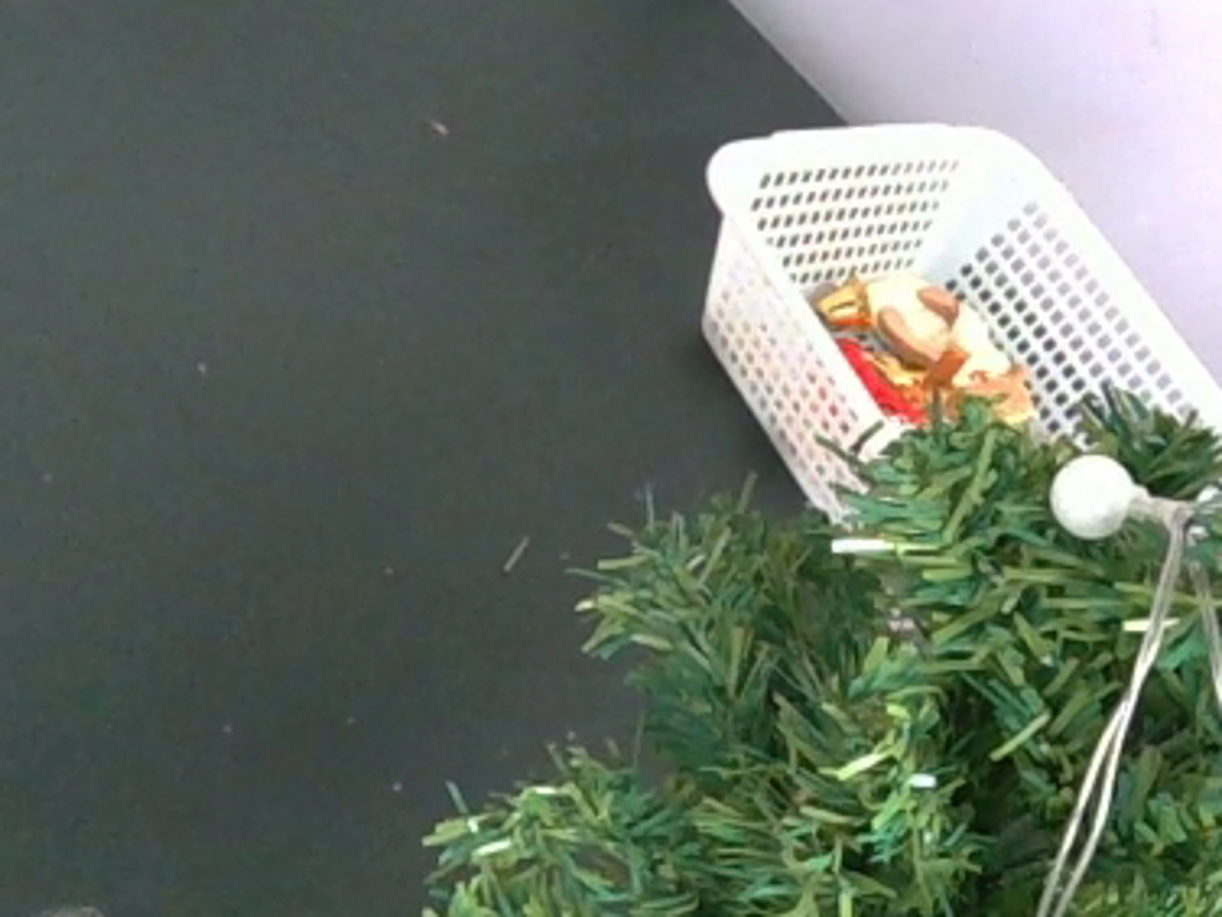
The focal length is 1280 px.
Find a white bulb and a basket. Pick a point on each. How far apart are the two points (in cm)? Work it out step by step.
White bulb: at (1096, 492), depth ≈ 23.6 cm
Basket: at (950, 206), depth ≈ 78.6 cm
Difference across the image ≈ 20.8 cm
Depth difference = 78.6 - 23.6 = 55.0 cm
Straight-line distance = sqrt(difference across the image^2 + depth difference^2) = sqrt(20.8^2 + 55.0^2) = 58.8 cm
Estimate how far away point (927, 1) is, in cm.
90.7
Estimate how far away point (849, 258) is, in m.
0.762
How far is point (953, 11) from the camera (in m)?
0.898
